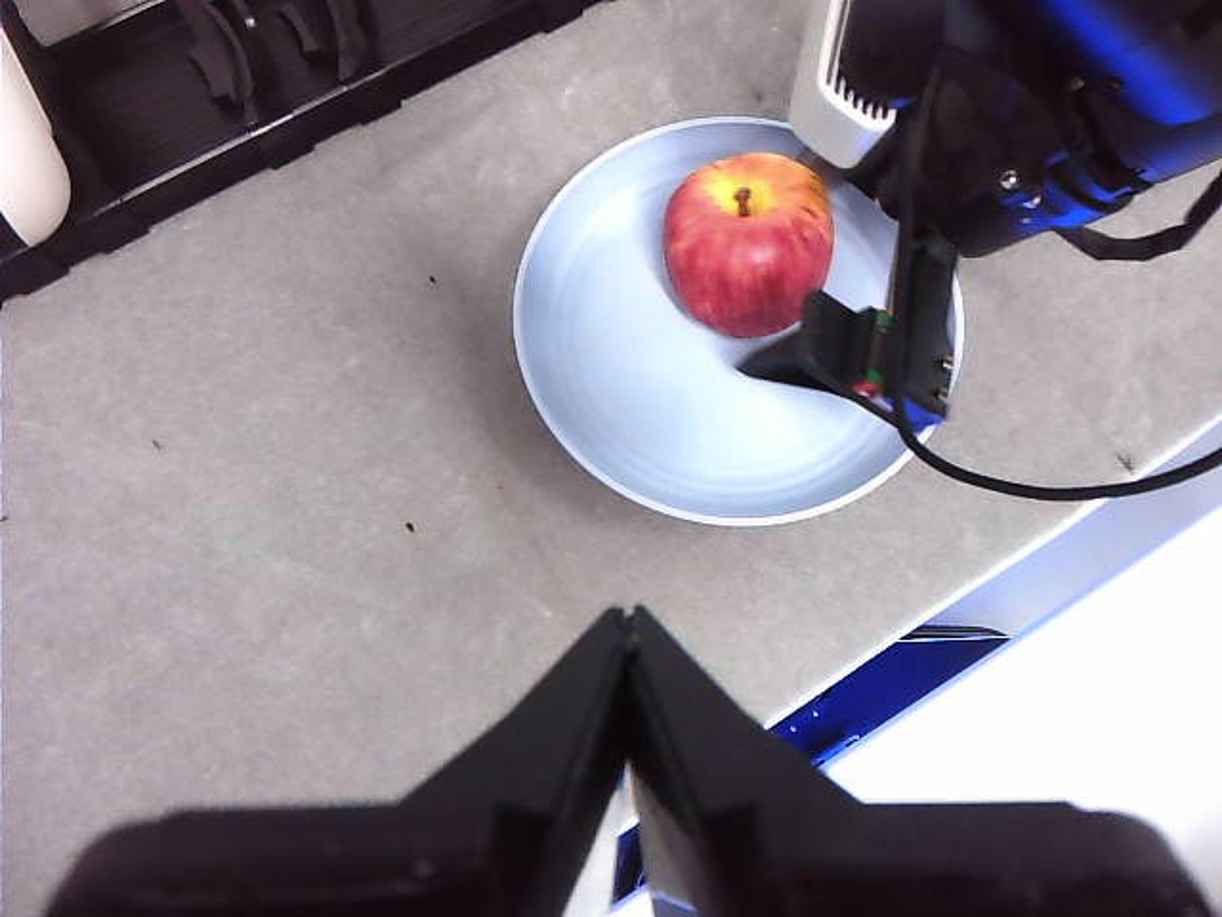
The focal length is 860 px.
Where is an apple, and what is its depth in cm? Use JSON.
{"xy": [749, 241], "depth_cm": 37.2}
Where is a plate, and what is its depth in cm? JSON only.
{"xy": [631, 363], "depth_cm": 39.7}
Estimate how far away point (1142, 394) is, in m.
0.39
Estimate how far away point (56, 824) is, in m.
0.35
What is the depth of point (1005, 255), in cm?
41.5
